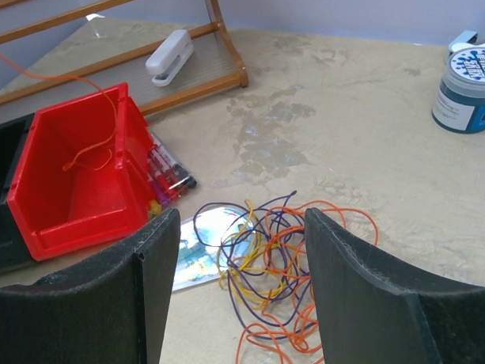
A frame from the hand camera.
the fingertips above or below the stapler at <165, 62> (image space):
Below
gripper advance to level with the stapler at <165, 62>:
14.6 inches
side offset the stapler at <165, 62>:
Left: 4.6 inches
